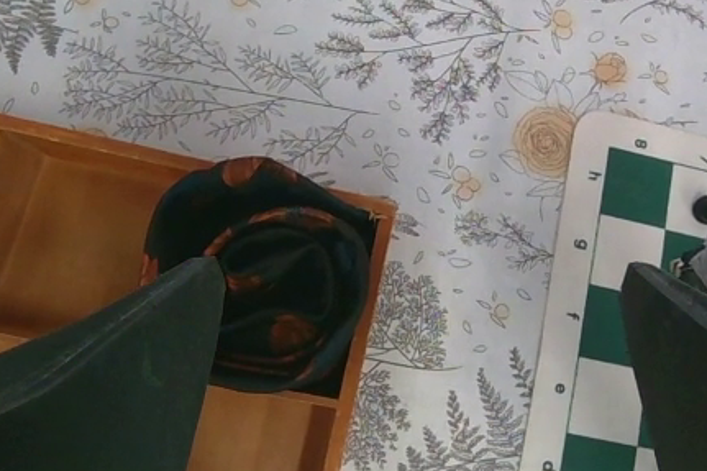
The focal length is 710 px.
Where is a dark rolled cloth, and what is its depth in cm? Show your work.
Location: (263, 269)
Opposite edges: (146, 239), (359, 310)
Apparent size = sqrt((359 - 146)**2 + (310 - 239)**2) = 225 px
Actual size ~ 8.6 cm
Distance = focal length * actual size / apparent size = 710 * 8.6 / 225 = 27.1 cm
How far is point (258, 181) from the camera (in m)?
0.28
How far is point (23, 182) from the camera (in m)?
0.32
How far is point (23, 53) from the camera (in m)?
0.35
